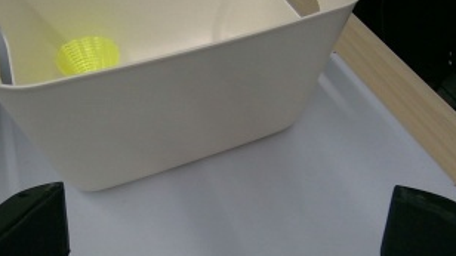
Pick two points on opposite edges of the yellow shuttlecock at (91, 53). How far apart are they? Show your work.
True span ~ 6.2 cm
Opposite edges: (56, 60), (117, 48)
Span in the image = sqrt((117 - 56)**2 + (60 - 48)**2) = 62 px
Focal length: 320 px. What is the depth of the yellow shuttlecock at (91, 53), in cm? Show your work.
Distance = focal length * true span / span in the image = 320 * 6.2 / 62 = 32.0 cm
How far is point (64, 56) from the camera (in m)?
0.315
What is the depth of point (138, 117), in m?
0.220
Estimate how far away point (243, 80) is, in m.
0.225
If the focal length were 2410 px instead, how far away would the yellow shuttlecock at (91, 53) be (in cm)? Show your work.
Distance = focal length * true span / span in the image = 2410 * 6.2 / 62 = 241.0 cm
